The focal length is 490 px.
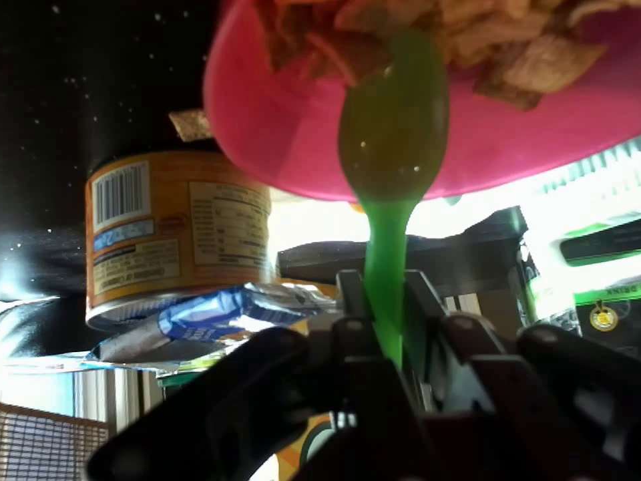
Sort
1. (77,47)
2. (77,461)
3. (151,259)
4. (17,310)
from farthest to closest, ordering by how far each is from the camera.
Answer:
(77,461), (17,310), (151,259), (77,47)

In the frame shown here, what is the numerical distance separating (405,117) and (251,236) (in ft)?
0.338

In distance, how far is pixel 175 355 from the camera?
0.225 metres

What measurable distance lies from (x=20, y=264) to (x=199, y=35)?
23.9 cm

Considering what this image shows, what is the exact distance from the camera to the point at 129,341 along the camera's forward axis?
0.700 feet

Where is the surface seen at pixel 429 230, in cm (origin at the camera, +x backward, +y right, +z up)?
(-34.4, 7.5, 0.7)

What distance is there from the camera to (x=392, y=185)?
4.91 inches

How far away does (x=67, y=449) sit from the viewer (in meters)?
1.306

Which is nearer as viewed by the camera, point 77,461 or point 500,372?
point 500,372

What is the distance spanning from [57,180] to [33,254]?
0.349ft

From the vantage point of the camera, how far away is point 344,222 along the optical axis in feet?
0.987

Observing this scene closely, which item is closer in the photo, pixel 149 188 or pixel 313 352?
pixel 313 352

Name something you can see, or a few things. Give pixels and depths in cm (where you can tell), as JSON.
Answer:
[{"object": "round pink bowl", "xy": [292, 134]}, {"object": "bright green plastic spoon", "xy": [393, 194], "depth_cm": 12.7}, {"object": "brown chips", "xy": [544, 63]}]

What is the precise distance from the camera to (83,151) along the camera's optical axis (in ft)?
0.625

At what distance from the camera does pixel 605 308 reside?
323 millimetres

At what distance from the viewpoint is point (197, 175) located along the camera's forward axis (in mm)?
196

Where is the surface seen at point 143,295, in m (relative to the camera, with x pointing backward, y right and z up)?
(-0.178, -0.066, -0.020)

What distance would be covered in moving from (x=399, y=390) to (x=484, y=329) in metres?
0.043
